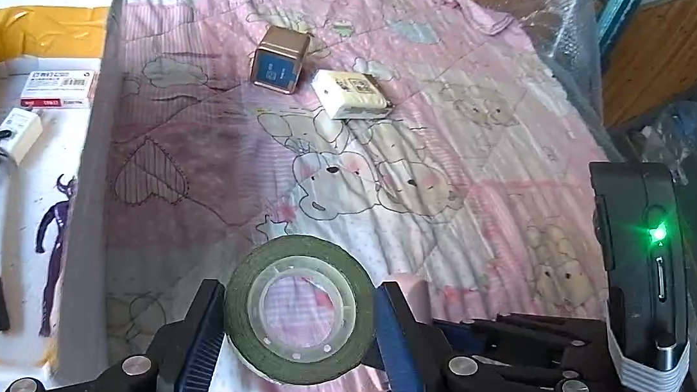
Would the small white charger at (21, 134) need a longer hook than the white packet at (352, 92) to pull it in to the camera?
No.
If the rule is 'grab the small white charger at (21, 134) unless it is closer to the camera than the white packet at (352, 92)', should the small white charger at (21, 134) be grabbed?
No.
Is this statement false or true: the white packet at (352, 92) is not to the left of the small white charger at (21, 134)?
True.
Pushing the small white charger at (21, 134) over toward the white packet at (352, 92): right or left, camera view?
Right.
